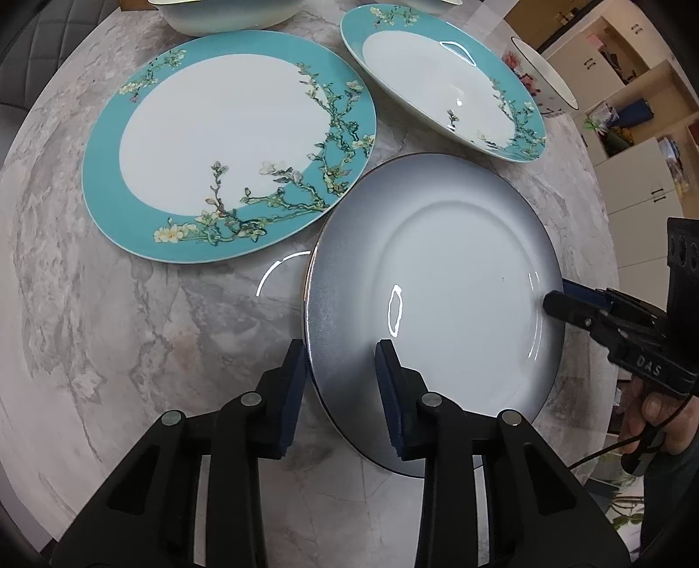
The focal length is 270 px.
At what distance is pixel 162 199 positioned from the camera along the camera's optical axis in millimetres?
119

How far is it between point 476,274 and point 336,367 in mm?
102

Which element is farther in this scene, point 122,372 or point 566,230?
point 566,230

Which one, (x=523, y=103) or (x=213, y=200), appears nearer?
(x=213, y=200)

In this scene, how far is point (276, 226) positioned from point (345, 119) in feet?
0.270

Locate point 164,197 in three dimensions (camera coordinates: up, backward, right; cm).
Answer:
(4.5, -12.0, -9.6)

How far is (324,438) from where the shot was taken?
4.94 inches

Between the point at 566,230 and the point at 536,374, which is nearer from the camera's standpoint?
the point at 536,374

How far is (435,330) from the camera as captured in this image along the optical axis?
0.466ft

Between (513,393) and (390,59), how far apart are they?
0.927ft

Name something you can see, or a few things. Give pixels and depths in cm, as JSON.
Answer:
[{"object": "grey-white plate", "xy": [441, 279], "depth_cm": 14.7}]

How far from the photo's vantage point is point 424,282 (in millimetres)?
144

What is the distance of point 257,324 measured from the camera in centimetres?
12.7

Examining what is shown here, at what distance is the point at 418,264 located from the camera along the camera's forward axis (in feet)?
0.470

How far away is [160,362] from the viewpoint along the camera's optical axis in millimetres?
111

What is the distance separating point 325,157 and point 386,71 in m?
0.117

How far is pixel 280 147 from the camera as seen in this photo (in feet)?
0.462

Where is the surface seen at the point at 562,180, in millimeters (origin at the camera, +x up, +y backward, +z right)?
(116, -219, 257)
